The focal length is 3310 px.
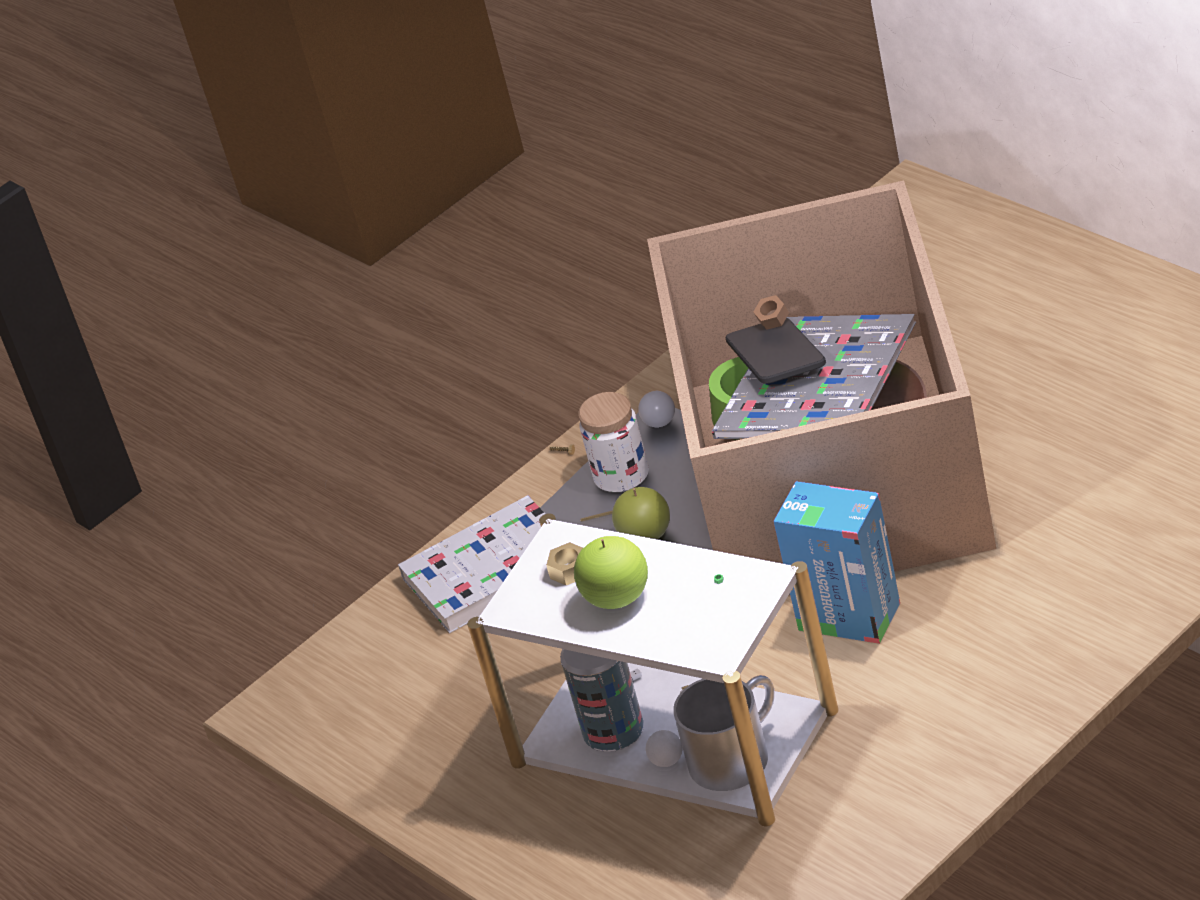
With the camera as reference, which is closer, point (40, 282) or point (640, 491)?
point (640, 491)

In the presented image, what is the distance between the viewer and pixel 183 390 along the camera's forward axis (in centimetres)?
524.7

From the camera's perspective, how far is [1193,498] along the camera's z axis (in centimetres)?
360.4

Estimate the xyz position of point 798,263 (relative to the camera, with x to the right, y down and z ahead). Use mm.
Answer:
(229, -215, 3819)

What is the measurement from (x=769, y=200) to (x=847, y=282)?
4.876 feet

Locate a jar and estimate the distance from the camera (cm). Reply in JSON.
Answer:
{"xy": [612, 442], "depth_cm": 374.9}

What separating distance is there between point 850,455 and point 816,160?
193.3cm

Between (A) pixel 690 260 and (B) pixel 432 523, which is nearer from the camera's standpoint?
(A) pixel 690 260

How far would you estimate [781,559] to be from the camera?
3582 mm

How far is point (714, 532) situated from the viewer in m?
3.548

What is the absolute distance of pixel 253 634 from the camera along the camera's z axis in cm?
477.0

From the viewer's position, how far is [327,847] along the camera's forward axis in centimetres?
441.4

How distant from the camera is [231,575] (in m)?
4.879

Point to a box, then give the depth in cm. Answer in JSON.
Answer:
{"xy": [841, 558], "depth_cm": 346.5}

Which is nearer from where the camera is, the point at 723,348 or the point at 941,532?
the point at 941,532

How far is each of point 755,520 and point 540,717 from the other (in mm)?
312

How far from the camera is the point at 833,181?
5319mm

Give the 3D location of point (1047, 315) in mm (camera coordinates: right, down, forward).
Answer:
(526, -158, 3892)

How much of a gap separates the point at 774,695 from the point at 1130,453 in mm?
538
